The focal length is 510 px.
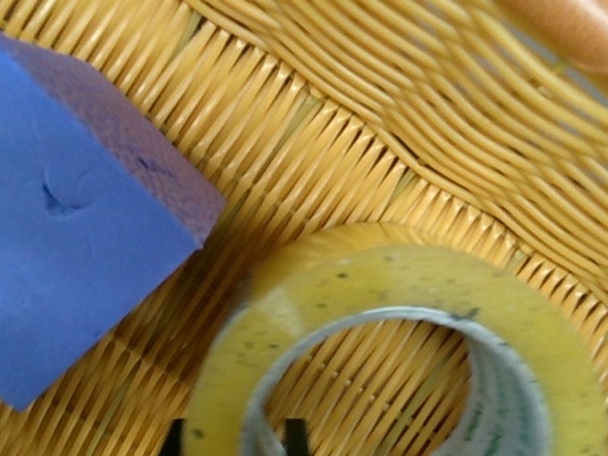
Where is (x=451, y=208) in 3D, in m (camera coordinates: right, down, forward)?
(0.048, -0.006, 0.171)

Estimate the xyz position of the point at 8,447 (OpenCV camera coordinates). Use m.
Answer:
(-0.105, 0.078, 0.170)

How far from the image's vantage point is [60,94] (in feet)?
0.344

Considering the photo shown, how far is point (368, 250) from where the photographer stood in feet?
0.395

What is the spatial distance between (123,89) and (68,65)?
3.1cm

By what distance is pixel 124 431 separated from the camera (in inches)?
6.82

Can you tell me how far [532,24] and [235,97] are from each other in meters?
0.085

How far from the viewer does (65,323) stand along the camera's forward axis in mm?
108

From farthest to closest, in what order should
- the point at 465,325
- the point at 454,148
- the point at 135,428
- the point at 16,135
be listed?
the point at 135,428 > the point at 454,148 > the point at 465,325 > the point at 16,135

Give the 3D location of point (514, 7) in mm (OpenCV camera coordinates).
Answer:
(42, -44, 106)

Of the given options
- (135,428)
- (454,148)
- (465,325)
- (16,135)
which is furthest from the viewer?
(135,428)

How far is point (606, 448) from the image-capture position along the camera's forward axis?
0.420 ft

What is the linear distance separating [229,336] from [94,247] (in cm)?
3.7

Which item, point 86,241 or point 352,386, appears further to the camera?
point 352,386

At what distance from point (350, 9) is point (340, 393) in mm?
121

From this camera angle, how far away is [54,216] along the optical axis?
104 millimetres

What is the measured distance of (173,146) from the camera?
16.5cm

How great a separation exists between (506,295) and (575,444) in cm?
4.4

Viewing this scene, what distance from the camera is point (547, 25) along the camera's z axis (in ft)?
0.349

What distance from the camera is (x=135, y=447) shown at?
174 millimetres

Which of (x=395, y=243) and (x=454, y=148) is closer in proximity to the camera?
(x=395, y=243)

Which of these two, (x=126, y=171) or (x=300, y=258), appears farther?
(x=300, y=258)

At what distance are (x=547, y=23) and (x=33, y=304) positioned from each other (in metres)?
0.121
